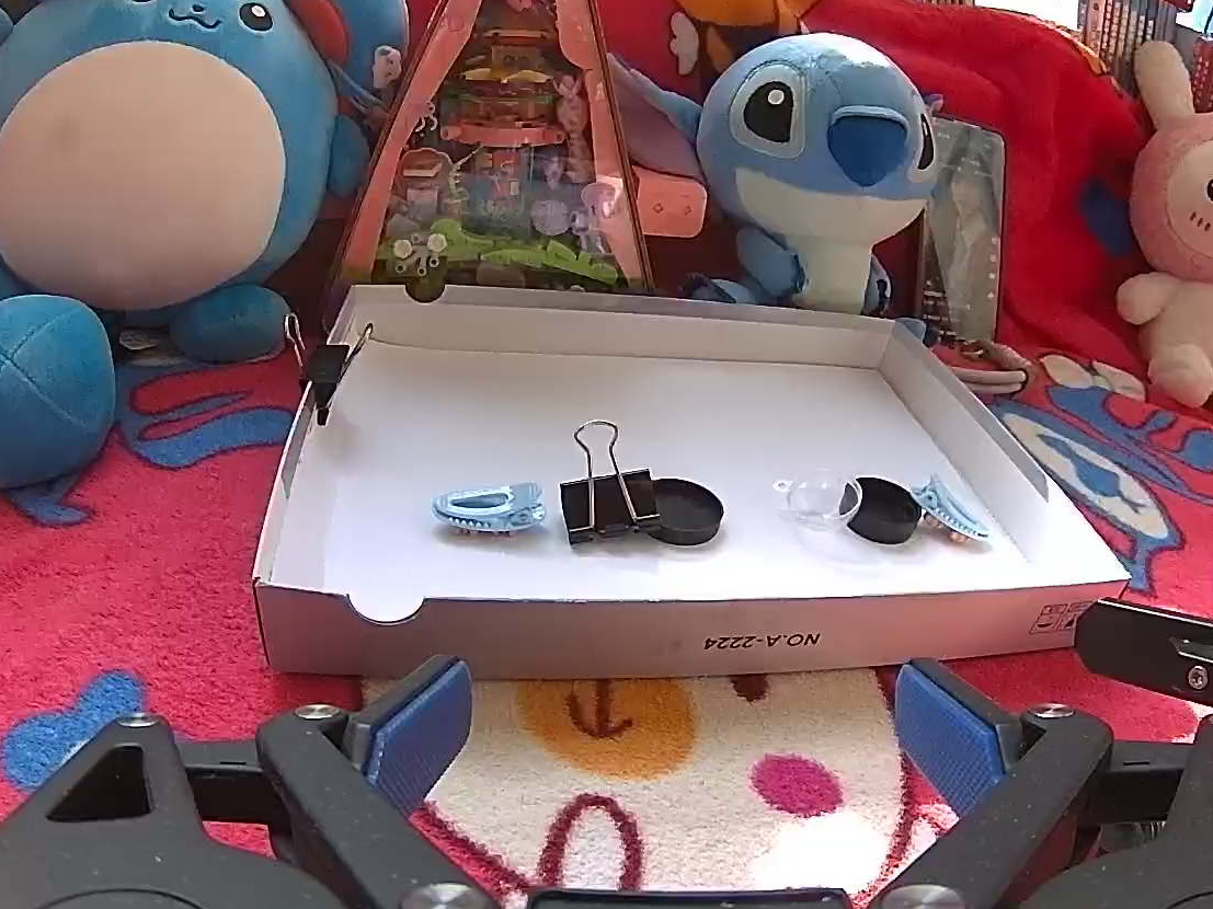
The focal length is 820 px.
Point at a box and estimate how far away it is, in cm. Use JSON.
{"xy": [465, 390], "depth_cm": 37.0}
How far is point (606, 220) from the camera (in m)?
0.41
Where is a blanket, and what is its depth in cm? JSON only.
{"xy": [130, 618], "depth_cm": 21.4}
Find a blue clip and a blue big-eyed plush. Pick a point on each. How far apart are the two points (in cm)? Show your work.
Blue clip: at (483, 508), depth ≈ 28.1 cm
Blue big-eyed plush: at (155, 138), depth ≈ 27.7 cm
Offset in the image plane ≈ 22.2 cm
Depth offset = 28.1 - 27.7 = 0.4 cm
Distance = sqrt(offset in the image plane^2 + depth offset^2) = sqrt(22.2^2 + 0.4^2) = 22.2 cm
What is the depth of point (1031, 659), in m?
0.29
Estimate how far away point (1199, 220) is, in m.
0.52
